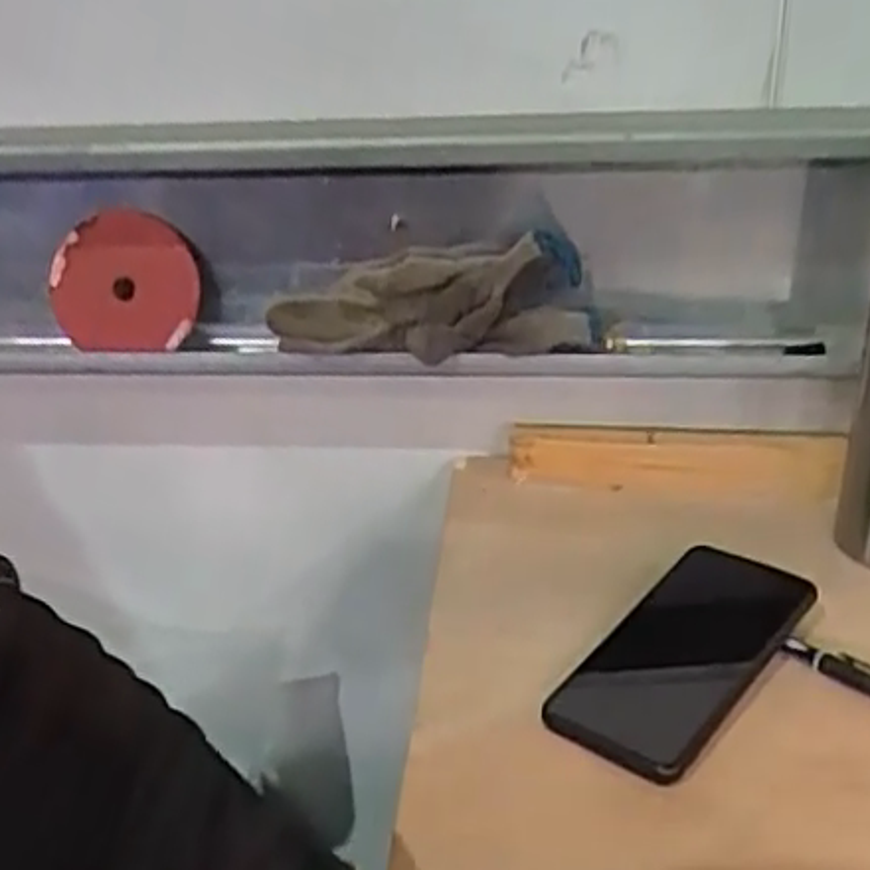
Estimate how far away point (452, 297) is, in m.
0.688
